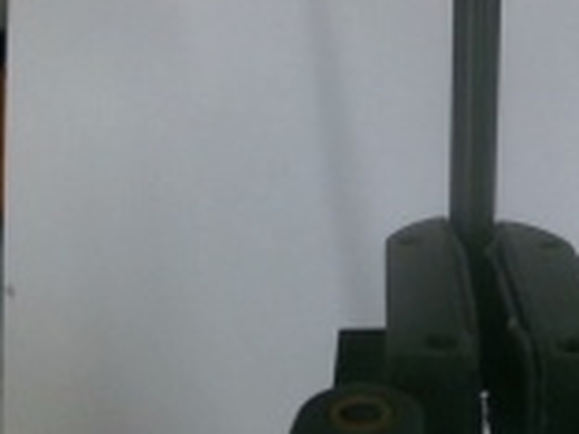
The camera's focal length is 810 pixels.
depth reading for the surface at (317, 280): 22.0 centimetres
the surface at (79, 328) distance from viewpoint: 23.1 centimetres
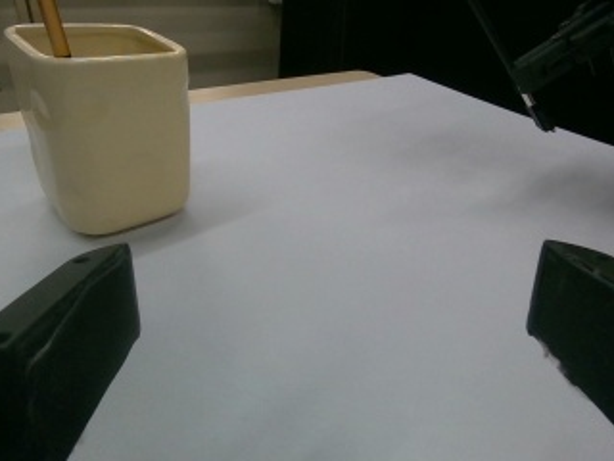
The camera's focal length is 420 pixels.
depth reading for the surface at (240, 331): 21.7 centimetres
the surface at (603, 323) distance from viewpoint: 7.4 centimetres
